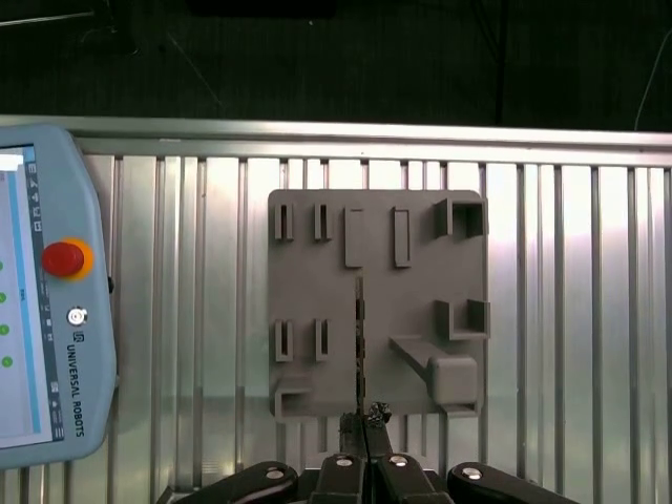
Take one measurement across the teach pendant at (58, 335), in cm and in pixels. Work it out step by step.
Real span ≈ 28.9 cm
Edge pixels: (58, 127), (58, 461)
Span in pixels = 461 - 127 = 334 px
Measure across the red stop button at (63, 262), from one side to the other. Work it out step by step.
Real span ≈ 2.8 cm
Edge pixels: (63, 243), (63, 276)
Span in pixels = 276 - 243 = 33 px
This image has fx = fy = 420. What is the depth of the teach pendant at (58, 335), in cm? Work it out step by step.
Distance = focal length * real span / span in pixels = 420 * 28.9 / 334 = 36.3 cm
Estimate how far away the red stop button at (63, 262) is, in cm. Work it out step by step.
Distance = focal length * real span / span in pixels = 420 * 2.8 / 33 = 35.6 cm
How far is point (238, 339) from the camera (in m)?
0.397
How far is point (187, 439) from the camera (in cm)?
39.2
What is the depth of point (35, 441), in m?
0.354
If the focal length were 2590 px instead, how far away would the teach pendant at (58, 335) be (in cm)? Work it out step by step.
Distance = focal length * real span / span in pixels = 2590 * 28.9 / 334 = 224.1 cm
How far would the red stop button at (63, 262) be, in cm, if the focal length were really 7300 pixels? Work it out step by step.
Distance = focal length * real span / span in pixels = 7300 * 2.8 / 33 = 619.4 cm
